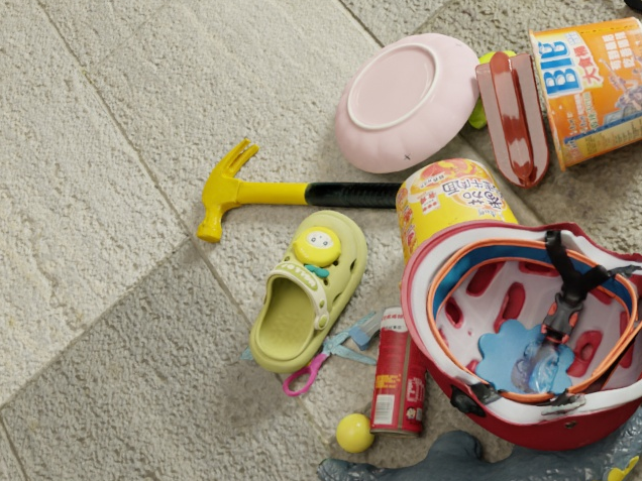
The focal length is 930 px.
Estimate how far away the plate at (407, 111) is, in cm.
106.0
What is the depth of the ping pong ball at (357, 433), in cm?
96.8
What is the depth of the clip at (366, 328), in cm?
100.9
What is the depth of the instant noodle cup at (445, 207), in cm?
95.7
